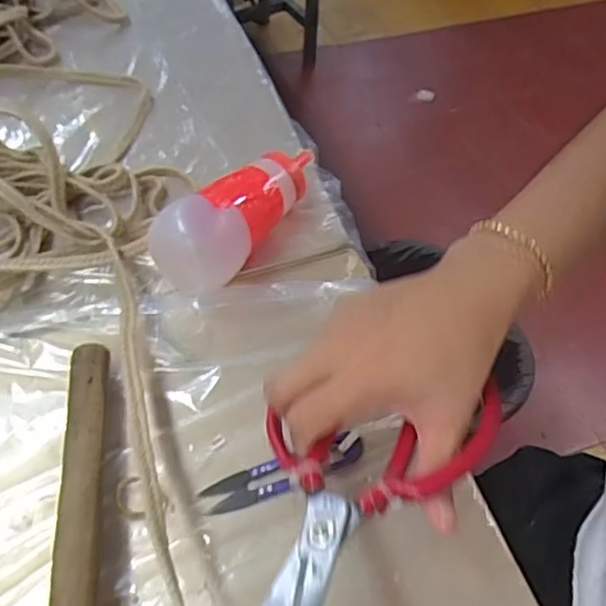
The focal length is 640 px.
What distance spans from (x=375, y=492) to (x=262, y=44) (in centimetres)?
170.7

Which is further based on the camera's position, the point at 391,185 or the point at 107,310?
the point at 391,185

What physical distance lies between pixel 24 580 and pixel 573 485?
1.135 ft

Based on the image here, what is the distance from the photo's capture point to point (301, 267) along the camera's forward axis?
483 millimetres

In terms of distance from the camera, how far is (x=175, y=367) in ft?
1.370

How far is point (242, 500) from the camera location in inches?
14.72

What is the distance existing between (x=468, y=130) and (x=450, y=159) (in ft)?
0.365

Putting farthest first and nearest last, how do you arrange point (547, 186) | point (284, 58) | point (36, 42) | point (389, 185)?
point (284, 58) → point (389, 185) → point (36, 42) → point (547, 186)

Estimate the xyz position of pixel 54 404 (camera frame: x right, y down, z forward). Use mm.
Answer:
(-158, 64, 403)

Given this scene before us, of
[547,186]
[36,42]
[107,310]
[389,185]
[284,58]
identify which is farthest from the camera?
[284,58]

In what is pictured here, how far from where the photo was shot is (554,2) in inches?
83.87

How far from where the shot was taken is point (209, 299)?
0.428m

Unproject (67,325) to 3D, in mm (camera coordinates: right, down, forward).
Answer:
(-163, 16, 440)

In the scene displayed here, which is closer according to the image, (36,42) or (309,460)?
(309,460)

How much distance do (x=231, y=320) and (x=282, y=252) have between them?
0.084 meters

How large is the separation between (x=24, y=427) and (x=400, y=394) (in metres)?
0.237

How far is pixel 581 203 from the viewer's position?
0.347 metres

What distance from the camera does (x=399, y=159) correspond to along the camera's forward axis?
162.8 cm

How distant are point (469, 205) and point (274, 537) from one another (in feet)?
4.836

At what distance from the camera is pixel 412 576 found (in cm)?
35.5

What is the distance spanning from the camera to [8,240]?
0.481 m

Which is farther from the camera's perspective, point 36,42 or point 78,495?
point 36,42

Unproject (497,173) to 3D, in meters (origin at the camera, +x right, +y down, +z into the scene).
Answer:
(0.525, -0.350, 1.715)
